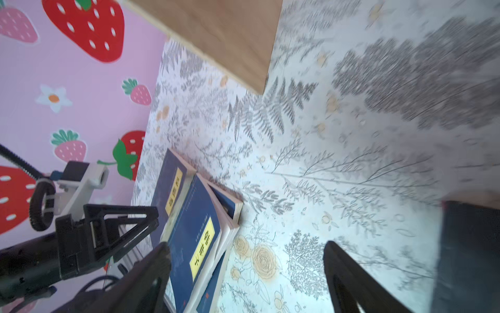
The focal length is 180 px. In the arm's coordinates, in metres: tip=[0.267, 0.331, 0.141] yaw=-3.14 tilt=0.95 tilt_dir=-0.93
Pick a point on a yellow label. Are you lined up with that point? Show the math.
Yellow label: pixel (204, 244)
Spot straight below the gripper: (323, 227)
Offset right in the picture ≈ -0.171 m
Offset up in the picture ≈ -0.034 m
Picture right, in the arm's axes = (cos(yaw), sin(yaw)) = (cos(-3.14), sin(-3.14)) = (-1.000, -0.002)
Picture up, in the arm's axes = (-sin(yaw), cos(yaw)) = (0.002, -1.000)
Move = offset right × picture right + offset up × picture up = -0.171 × (-1.000, -0.002) + (-0.034) × (0.002, -1.000) = (0.171, 0.034) m
Target = tip + move = (0.267, 0.331) + (0.171, 0.034) = (0.438, 0.365) m
Length of the move = √(0.171² + 0.034²) = 0.174 m
Lined up (within 0.02 m)? 0.174 ≥ 0.02, so no
